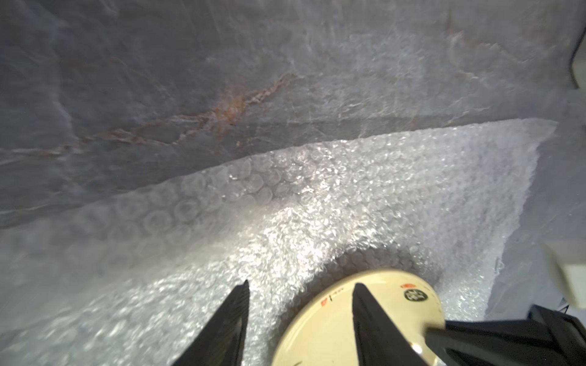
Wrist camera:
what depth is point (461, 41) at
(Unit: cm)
It's roughly 15.1 centimetres from the lens.
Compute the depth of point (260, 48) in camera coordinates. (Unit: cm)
Somewhere near 10.5 centimetres.
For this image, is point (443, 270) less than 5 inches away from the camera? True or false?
false
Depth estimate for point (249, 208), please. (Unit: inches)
About 4.9 inches.
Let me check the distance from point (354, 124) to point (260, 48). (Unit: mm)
About 70 millimetres.
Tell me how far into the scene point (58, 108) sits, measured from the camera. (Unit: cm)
Roughly 8.4 centimetres.
